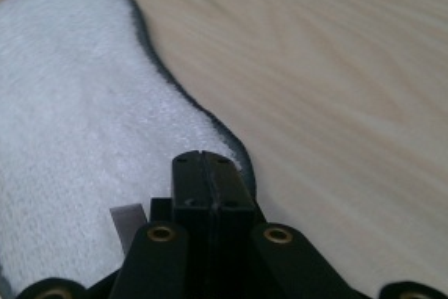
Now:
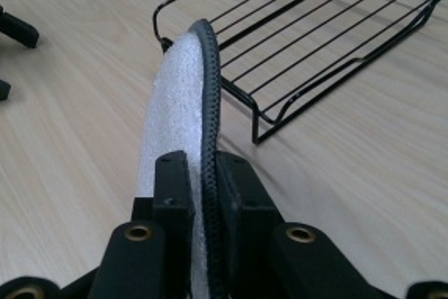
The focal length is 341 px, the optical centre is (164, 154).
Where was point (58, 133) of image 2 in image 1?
out of view
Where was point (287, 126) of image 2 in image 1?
out of view
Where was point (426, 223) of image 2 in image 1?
[413, 38]
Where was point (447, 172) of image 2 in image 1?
out of view
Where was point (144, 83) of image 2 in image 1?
out of view
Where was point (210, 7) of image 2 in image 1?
out of view
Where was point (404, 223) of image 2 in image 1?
[388, 40]
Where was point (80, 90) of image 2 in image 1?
out of view
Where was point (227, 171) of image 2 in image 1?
on the gripper
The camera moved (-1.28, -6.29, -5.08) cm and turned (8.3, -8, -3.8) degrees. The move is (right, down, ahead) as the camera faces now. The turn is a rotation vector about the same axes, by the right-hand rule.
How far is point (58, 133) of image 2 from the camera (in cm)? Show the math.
In image 1: out of view, so can't triangulate
Depth by eye ≈ 29.1 cm
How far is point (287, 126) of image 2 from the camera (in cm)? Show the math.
In image 1: out of view, so can't triangulate
Depth by eye ≈ 25.1 cm
